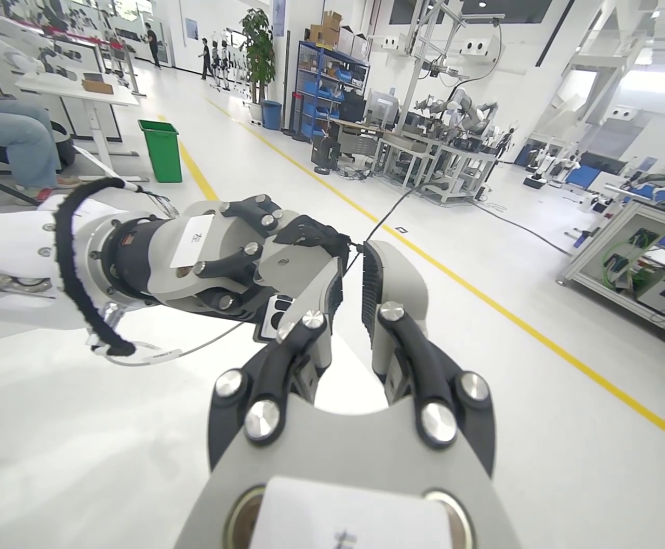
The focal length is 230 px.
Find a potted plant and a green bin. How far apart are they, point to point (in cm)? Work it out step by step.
Potted plant: at (258, 37), depth ≈ 441.1 cm
Green bin: at (160, 150), depth ≈ 208.9 cm
Difference in the image plane ≈ 322.5 cm
Depth difference = 441.1 - 208.9 = 232.2 cm
Distance = √(difference in the image plane² + depth difference²) = √(322.5² + 232.2²) = 397.4 cm
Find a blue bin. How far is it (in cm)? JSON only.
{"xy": [270, 114], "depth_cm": 488.9}
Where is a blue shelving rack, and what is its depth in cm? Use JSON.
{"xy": [333, 78], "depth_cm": 429.8}
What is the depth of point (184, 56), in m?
5.530
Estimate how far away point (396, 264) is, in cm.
10.4
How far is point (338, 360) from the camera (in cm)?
45.6
